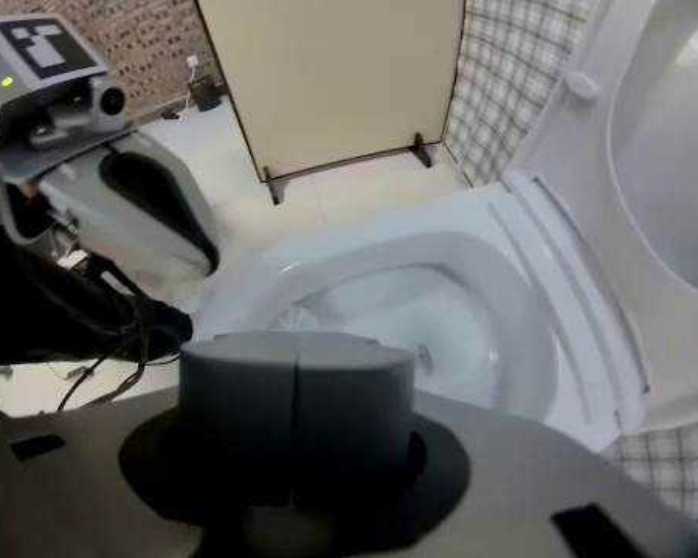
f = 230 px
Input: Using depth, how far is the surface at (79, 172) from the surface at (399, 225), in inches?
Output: Around 12.2 in.
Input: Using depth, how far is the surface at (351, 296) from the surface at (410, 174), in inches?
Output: Around 30.9 in.
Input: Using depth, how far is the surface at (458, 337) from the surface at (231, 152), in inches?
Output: Around 51.3 in.
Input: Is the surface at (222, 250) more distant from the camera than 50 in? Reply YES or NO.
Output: NO.
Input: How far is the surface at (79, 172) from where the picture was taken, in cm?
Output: Around 6.0 cm.
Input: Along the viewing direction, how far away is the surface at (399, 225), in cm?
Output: Around 30.0 cm.
